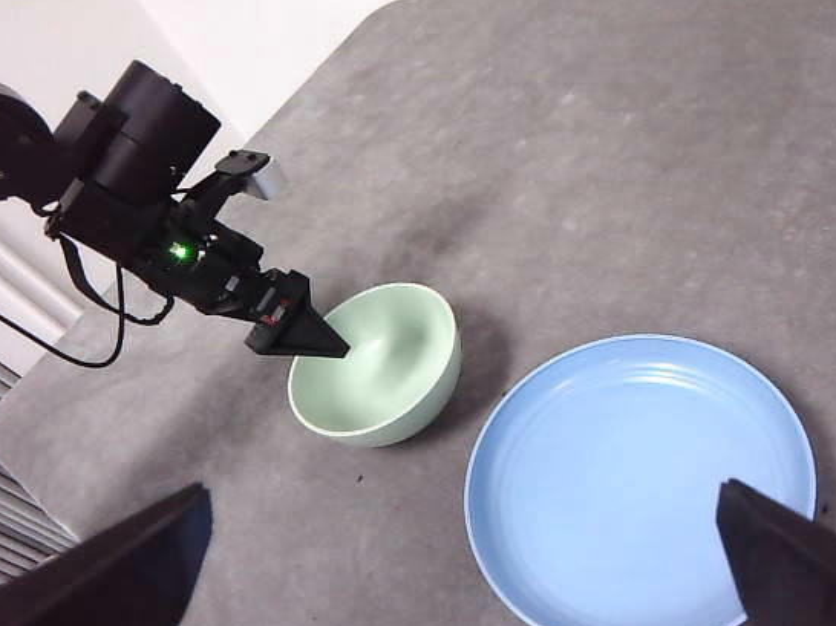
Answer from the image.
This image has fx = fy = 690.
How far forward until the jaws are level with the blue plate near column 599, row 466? Estimated 26.7 centimeters.
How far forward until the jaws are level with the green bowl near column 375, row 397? Estimated 37.4 centimeters.
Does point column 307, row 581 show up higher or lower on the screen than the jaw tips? In the image, point column 307, row 581 appears lower than the jaw tips.
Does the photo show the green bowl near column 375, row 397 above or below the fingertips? In the photo, the green bowl near column 375, row 397 is above the fingertips.
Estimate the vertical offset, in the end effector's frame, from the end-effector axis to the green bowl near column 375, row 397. The up/down offset of the green bowl near column 375, row 397 from the tool axis, in gripper coordinates, is 16.3 centimeters down.
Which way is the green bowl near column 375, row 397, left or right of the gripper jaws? Going by the photo, left.
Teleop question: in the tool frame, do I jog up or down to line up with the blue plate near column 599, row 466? To aim directly at the blue plate near column 599, row 466, the end effector must shift, in its own frame, down.
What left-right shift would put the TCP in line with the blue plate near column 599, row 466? Roughly 8.4 centimeters to the right for the blue plate near column 599, row 466.
